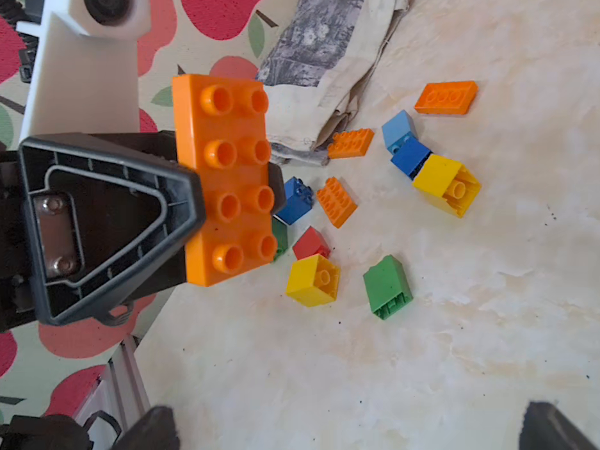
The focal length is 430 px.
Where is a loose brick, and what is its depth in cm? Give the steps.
Position in the image: (314, 279)
Opposite edges: (307, 307), (320, 254)
Size in the image = sqrt((320 - 307)^2 + (307 - 254)^2) = 55 px
Real size: about 4.9 cm
Distance = focal length * real size / size in the image = 430 * 4.9 / 55 = 38.3 cm
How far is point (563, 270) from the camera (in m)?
0.28
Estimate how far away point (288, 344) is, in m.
0.42
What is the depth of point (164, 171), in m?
0.12
